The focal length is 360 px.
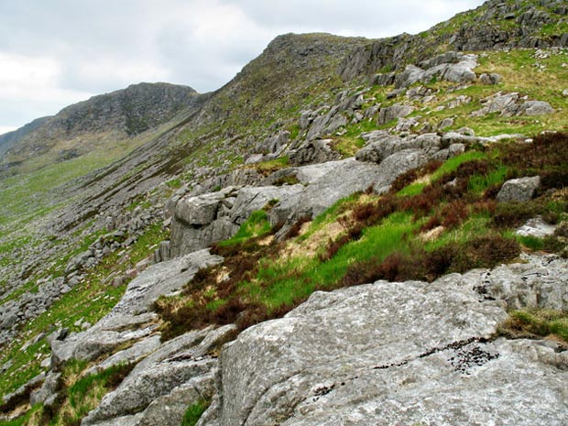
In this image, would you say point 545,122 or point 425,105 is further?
point 425,105

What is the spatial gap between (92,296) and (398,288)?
3092cm

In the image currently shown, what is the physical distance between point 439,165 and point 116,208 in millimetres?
61056

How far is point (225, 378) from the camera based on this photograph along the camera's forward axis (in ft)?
20.6

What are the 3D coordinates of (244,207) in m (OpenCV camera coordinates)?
(-2.88, -0.40, 25.77)

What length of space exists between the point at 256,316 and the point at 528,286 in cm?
580

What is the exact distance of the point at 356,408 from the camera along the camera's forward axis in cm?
421

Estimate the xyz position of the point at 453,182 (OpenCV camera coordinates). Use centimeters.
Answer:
(614, -109, 1288)

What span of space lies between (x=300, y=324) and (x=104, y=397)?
5.99 m

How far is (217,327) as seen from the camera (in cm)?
1002

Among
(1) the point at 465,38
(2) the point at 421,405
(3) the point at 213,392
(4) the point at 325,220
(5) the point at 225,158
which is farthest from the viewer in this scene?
(5) the point at 225,158

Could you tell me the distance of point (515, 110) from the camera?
26.1 m

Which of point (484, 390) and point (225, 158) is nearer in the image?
point (484, 390)

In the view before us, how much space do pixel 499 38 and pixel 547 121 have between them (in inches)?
1721

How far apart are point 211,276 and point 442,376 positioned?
13.1 m

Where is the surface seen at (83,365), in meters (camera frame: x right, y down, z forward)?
(-6.76, 5.17, 12.02)

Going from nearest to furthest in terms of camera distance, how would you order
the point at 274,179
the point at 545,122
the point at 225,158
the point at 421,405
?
the point at 421,405 < the point at 545,122 < the point at 274,179 < the point at 225,158

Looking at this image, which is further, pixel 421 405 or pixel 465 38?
pixel 465 38

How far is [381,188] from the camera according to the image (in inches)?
671

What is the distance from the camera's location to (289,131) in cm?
6425

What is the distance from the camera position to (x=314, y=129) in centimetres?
5662

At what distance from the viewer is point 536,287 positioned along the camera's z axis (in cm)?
594

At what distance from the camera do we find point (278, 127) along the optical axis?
78.9 m
